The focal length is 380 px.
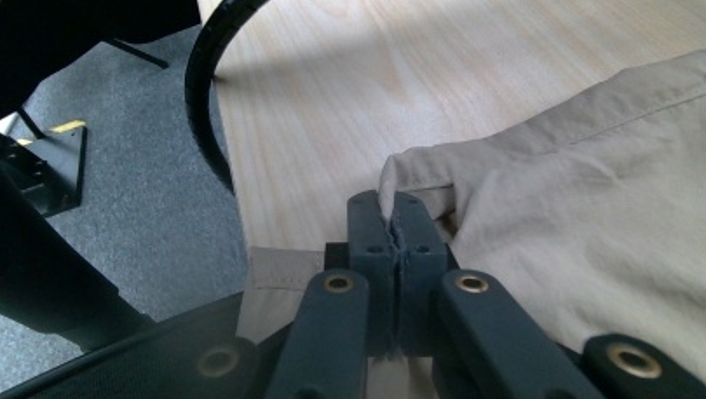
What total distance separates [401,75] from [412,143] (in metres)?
0.04

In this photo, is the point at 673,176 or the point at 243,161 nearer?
the point at 673,176

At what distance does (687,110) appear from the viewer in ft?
0.35

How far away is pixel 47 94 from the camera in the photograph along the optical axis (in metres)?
1.29

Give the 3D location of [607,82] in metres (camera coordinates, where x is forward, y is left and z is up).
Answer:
(0.137, -0.092, 0.042)

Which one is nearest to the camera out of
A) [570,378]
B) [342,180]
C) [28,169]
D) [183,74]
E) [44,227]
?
[570,378]

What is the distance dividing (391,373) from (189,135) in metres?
1.15

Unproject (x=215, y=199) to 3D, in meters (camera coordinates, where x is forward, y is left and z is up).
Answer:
(0.972, 0.355, 0.000)

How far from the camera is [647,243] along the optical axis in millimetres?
88

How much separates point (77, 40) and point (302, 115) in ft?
3.92

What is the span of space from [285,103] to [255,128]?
0.02m

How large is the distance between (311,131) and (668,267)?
11.5 cm

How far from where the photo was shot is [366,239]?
0.08 meters

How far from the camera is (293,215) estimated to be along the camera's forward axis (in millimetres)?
129

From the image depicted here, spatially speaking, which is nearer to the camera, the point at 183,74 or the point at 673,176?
the point at 673,176

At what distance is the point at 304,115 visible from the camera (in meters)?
0.15

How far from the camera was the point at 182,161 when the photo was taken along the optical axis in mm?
1051

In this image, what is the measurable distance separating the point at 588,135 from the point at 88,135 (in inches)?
54.81

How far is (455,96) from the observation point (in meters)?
0.15

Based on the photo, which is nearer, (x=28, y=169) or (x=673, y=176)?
(x=673, y=176)

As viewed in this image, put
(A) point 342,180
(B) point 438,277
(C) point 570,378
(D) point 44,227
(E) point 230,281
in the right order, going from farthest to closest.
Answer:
1. (E) point 230,281
2. (D) point 44,227
3. (A) point 342,180
4. (B) point 438,277
5. (C) point 570,378

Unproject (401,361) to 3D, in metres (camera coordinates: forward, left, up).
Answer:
(0.084, -0.011, -0.036)

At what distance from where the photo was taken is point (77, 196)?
3.369 feet
